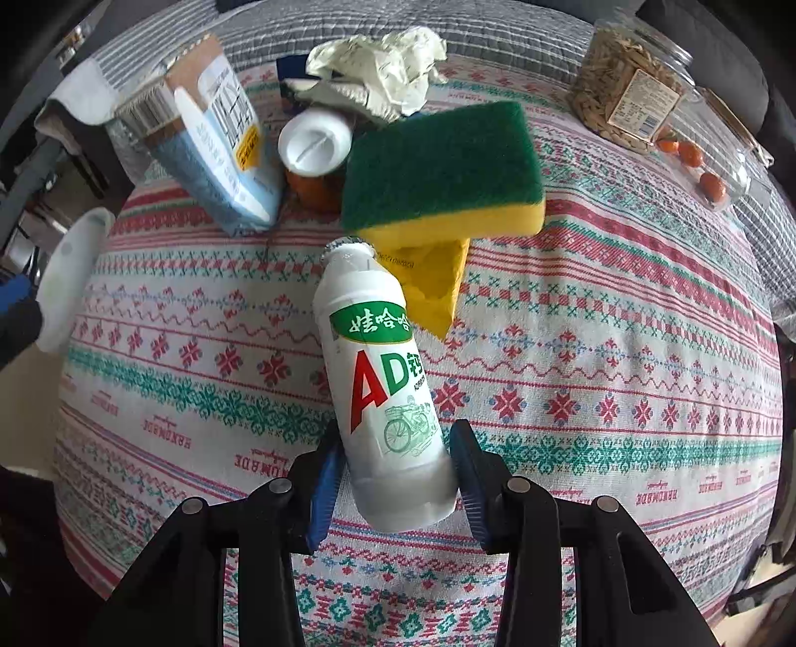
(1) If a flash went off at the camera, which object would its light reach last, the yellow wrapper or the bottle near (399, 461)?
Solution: the yellow wrapper
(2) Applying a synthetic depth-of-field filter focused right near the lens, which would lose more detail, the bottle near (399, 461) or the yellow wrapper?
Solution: the yellow wrapper
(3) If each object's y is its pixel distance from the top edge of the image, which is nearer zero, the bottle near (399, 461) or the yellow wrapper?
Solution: the yellow wrapper
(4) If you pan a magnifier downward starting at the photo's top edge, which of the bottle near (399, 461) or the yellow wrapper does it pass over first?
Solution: the yellow wrapper
